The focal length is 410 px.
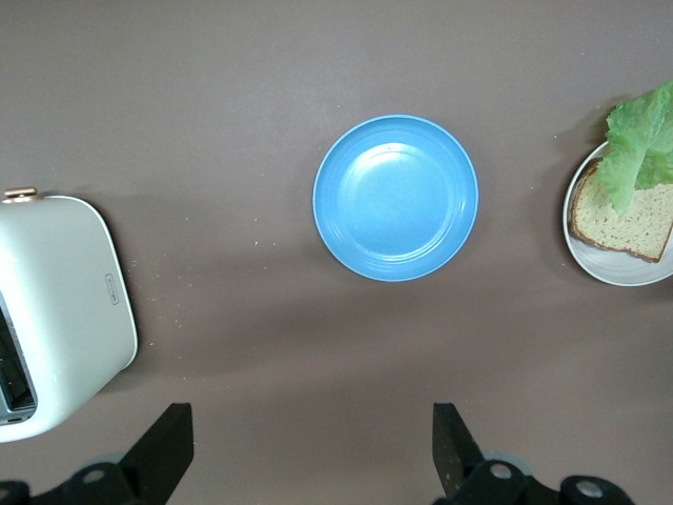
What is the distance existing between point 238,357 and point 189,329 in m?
0.073

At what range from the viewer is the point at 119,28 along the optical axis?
0.459m

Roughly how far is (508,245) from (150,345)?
19.28 inches

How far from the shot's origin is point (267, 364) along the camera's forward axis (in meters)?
0.552

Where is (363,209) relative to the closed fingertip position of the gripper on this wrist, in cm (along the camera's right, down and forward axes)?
(3.9, -12.0, 34.0)

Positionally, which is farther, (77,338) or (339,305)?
(339,305)

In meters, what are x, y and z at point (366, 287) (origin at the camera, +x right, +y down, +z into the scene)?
(0.035, 0.040, 0.533)

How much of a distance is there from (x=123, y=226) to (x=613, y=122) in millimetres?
605

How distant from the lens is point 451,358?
0.558 metres

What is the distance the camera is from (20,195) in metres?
0.447

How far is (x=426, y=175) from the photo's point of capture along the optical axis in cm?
49.7

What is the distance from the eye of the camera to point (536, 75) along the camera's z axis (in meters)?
0.484

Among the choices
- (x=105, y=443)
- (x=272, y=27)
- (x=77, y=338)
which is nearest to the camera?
(x=77, y=338)

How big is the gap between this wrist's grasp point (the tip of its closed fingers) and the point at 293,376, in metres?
0.408

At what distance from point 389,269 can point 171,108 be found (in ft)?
1.069

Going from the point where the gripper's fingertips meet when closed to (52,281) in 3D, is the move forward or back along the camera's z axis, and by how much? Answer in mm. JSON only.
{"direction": "forward", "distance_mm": 220}

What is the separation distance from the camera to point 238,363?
55.0 cm

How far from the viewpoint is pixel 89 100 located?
1.556 feet

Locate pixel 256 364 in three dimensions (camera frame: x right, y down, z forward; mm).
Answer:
(-114, 146, 552)

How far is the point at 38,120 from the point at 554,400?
0.763 meters

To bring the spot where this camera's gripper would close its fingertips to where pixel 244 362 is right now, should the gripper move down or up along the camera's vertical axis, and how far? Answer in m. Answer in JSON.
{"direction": "down", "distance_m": 0.081}

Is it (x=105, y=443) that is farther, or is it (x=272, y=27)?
(x=105, y=443)

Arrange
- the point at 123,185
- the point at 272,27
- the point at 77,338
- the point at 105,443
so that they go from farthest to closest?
the point at 105,443 > the point at 123,185 > the point at 272,27 > the point at 77,338

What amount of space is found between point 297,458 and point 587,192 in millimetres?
525

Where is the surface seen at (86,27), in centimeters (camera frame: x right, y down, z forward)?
(-28.7, -26.0, 45.8)

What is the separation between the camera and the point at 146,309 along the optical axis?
0.530 metres

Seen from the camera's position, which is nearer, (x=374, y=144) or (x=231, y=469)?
(x=374, y=144)
